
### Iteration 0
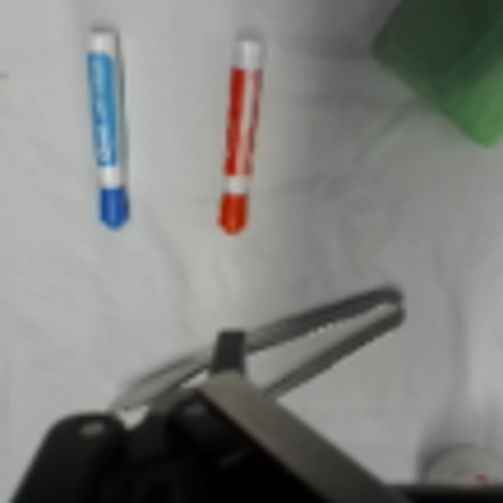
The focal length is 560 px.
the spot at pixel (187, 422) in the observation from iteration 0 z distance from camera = 4 inches
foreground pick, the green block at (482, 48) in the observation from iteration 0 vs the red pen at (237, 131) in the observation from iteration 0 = The green block

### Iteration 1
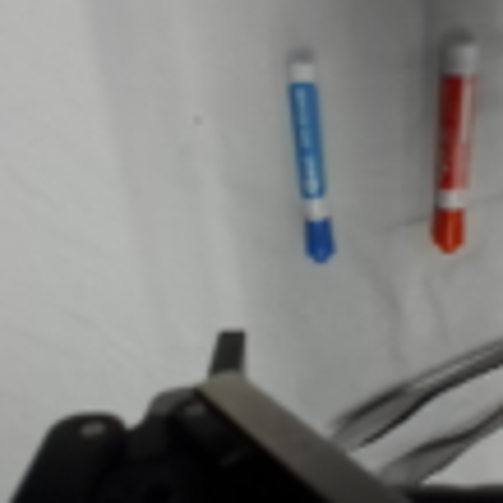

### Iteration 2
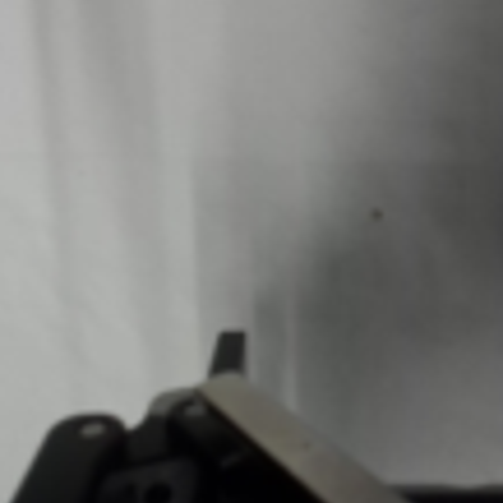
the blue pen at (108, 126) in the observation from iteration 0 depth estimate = 14 inches
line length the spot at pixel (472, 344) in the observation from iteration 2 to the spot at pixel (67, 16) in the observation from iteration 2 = 7 inches
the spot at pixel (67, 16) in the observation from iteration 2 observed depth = 8 inches
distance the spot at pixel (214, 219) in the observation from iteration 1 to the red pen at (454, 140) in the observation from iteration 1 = 6 inches
